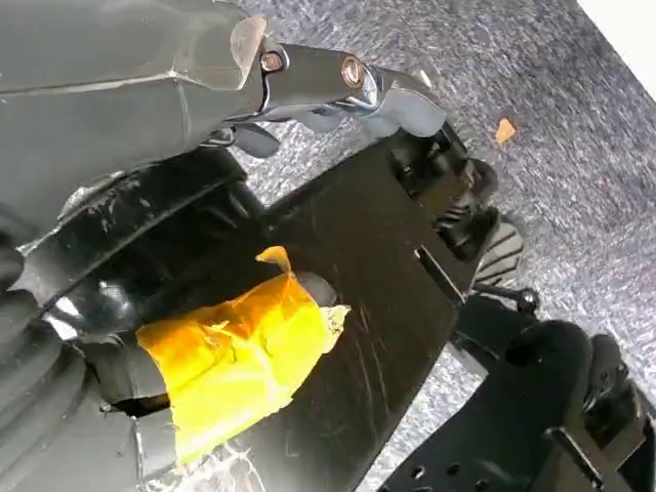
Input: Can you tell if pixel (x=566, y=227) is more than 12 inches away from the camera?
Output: Yes.
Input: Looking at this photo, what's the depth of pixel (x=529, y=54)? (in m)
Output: 0.524 metres.
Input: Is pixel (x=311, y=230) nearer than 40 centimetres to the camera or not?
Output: Yes.
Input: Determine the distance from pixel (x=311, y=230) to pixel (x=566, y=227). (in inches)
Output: 20.6 inches.
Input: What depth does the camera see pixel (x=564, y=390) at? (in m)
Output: 0.239 metres.
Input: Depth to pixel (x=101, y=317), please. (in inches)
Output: 5.3 inches.
